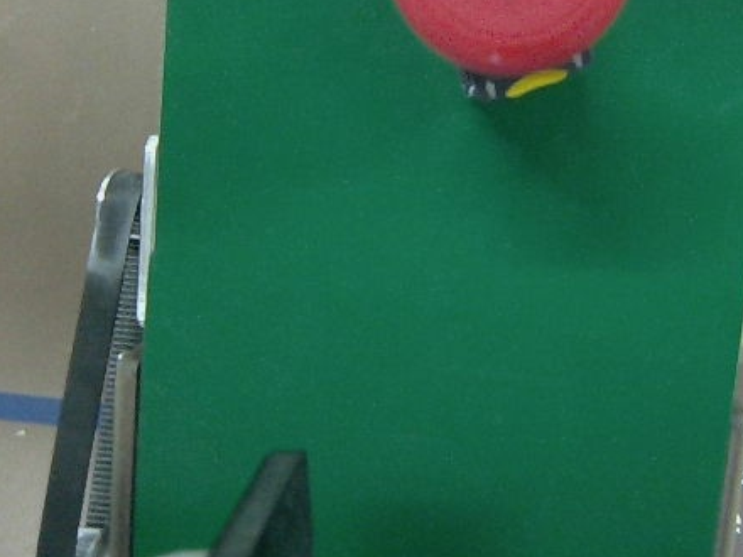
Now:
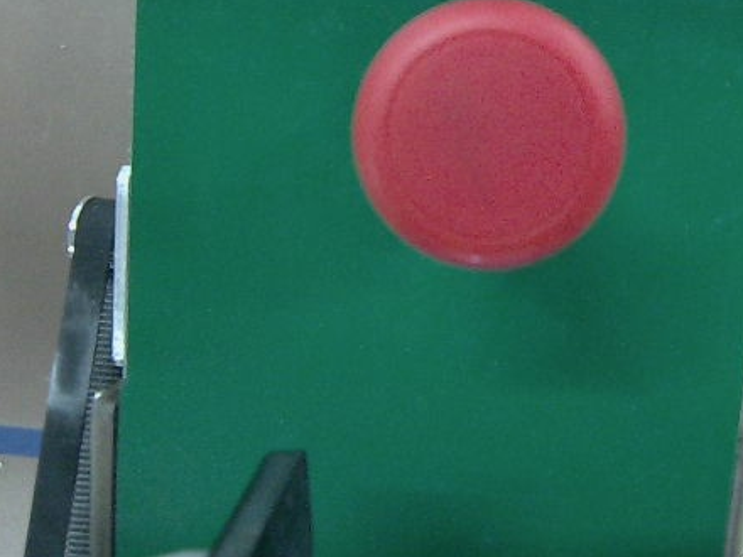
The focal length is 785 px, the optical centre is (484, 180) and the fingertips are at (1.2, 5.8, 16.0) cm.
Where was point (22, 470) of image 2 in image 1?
[45, 437]
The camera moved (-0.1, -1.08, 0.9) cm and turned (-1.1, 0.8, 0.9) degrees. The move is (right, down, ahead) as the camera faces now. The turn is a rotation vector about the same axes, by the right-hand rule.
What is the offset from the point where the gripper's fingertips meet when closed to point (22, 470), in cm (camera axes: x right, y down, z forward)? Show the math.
Match in image 1: (45, 437)
Lens distortion: small
Without the rotation = (45, 437) rotated by (1.1, -0.8, -0.9) degrees = (37, 429)
Parallax in y = 429 - 470 = -41 px
Pixels from centre = 429 - 180 = 249 px
Depth = (focal length × move down - pixels from centre × move ahead) / parallax = (785 × (-1.08) - 249 × 0.9) / (-41) = (-847.8 - 224.1) / (-41) = -1071.9 / (-41) = 26.1 cm
Right of the camera = (x - centre x) × depth / focal length = (22 - 484) × 26.1 / 785 = -15.4 cm
Down from the camera = (y - centre y) × depth / focal length = (470 - 180) × 26.1 / 785 = 9.6 cm
From the fingertips = (right, down, depth) - fingertips = (-15.4, 9.6, 26.1) - (1.2, 5.8, 16.0) = (-16.6, 3.8, 10.1) cm
Is that point where the fingertips would close? no
